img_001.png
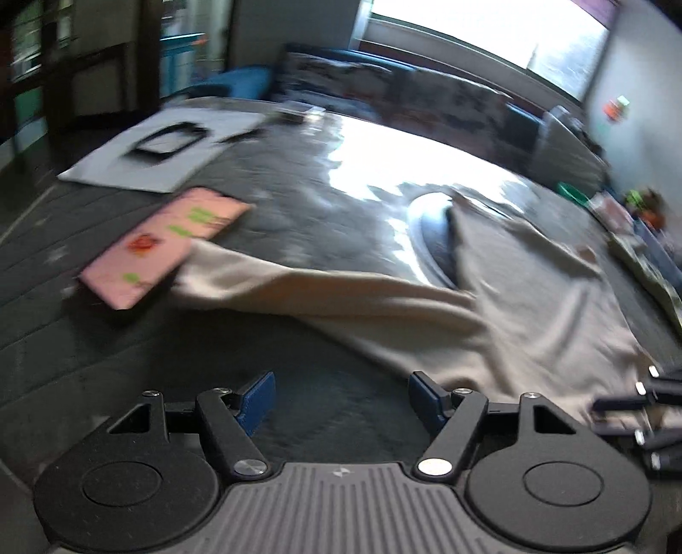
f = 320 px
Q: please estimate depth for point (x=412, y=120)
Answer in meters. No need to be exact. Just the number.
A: 1.54
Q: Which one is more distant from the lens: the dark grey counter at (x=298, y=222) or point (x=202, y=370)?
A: dark grey counter at (x=298, y=222)
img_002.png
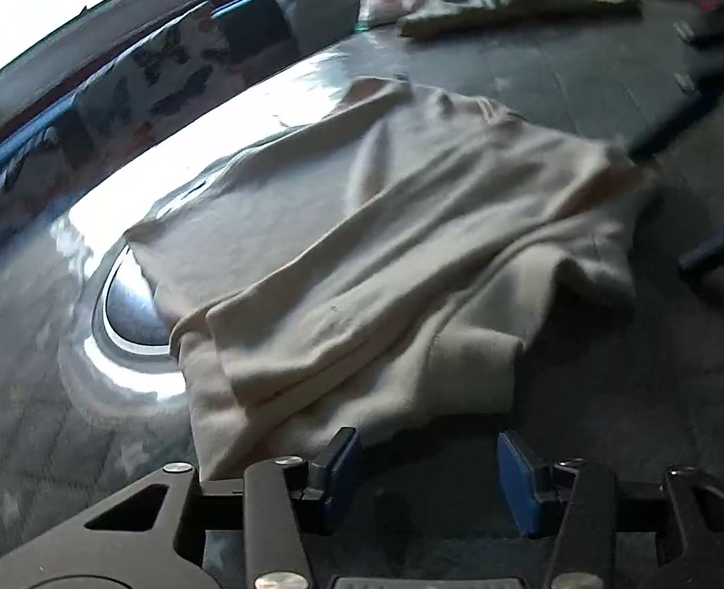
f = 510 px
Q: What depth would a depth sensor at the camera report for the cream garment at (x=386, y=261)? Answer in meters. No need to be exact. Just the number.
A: 0.24
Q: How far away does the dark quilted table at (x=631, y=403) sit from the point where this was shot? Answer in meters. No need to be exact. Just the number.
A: 0.16
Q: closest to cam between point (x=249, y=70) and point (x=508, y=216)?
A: point (x=508, y=216)
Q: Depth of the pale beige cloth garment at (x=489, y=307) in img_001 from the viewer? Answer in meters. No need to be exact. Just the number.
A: 0.27
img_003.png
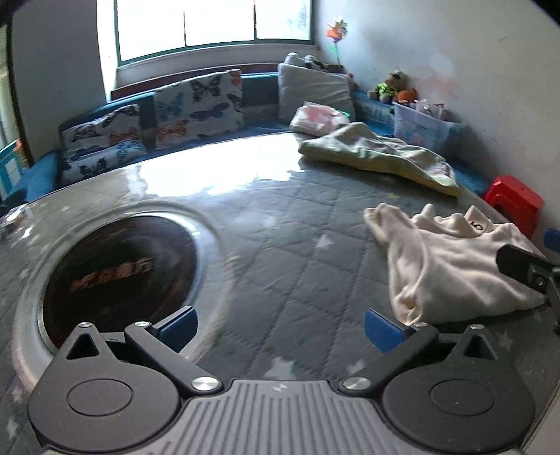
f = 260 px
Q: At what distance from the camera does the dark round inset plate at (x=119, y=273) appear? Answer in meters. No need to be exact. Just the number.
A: 0.26
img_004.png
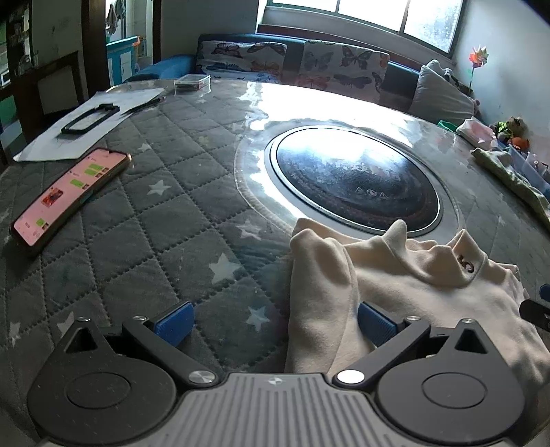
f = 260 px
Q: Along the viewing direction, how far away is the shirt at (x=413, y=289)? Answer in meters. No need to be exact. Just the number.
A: 0.16
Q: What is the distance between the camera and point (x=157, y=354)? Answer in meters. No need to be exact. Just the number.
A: 0.07
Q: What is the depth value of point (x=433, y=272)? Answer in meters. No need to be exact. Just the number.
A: 0.17
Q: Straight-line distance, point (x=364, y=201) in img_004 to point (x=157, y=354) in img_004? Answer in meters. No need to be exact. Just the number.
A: 0.25
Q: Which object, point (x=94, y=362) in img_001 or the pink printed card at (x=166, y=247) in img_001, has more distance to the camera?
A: pink printed card at (x=166, y=247) in img_001
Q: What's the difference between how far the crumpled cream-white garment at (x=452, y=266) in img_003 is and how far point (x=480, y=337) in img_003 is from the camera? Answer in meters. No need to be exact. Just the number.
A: 0.14
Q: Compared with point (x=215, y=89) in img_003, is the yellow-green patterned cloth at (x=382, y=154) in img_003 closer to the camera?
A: Yep.
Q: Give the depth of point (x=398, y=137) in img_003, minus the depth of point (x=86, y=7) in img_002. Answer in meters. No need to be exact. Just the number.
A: -0.61
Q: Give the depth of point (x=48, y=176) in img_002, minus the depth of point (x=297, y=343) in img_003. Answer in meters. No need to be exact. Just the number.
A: 1.33
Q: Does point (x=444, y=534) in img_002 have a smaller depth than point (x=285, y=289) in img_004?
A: Yep.
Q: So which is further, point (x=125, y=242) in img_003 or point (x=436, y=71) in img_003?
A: point (x=436, y=71) in img_003
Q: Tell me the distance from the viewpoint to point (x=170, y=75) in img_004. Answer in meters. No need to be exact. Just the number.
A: 1.15
